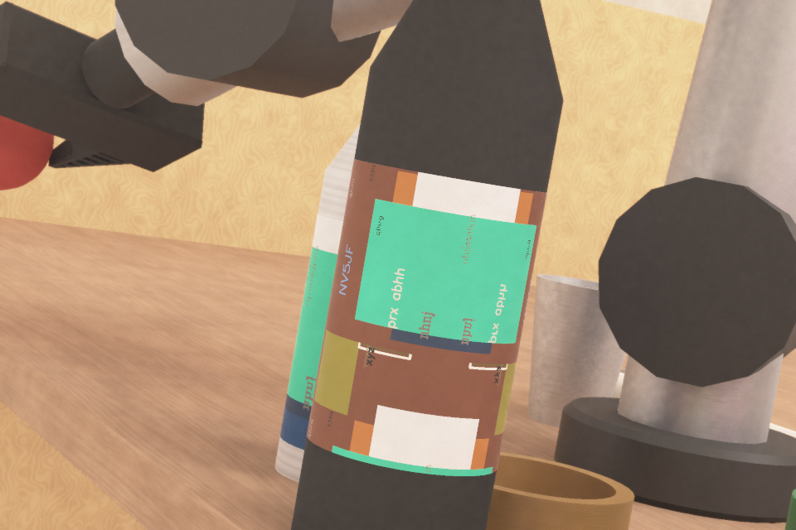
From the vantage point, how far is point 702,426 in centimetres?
85.9

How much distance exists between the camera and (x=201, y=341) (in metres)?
1.14

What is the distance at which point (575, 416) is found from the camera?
0.88m

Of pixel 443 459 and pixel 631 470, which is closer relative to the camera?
pixel 443 459

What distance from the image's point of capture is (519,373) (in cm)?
125.2

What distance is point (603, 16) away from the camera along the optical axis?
2.09m

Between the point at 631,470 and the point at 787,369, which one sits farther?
the point at 787,369

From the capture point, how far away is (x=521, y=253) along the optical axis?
632mm

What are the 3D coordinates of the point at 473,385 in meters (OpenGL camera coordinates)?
(0.028, -0.045, -0.627)

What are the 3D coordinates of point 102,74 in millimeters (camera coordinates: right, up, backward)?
(-166, 107, -941)

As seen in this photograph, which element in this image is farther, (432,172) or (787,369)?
(787,369)

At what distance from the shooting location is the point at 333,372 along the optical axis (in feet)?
2.09

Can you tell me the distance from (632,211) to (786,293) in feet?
0.29

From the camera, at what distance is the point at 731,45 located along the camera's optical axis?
2.802 feet

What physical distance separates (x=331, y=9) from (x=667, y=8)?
2903 mm

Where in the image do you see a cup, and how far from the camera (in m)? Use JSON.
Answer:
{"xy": [570, 348], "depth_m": 1.026}

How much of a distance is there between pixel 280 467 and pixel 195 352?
0.33 metres
